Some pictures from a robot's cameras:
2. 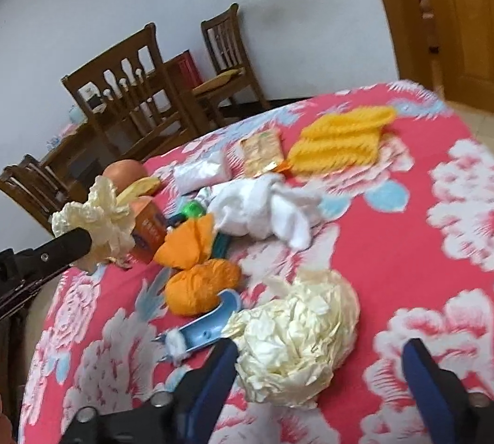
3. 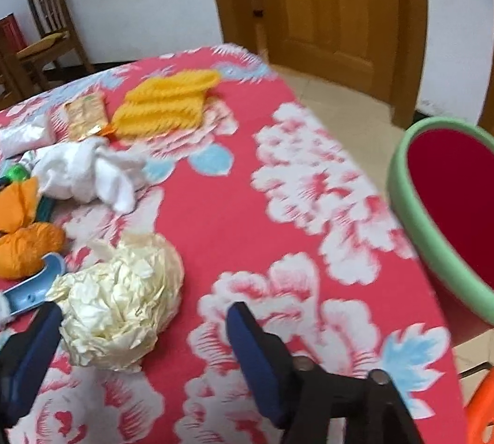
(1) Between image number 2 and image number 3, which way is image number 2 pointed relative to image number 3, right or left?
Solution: Left.
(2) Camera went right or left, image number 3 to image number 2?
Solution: Left.
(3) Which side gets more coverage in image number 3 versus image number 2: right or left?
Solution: Right.
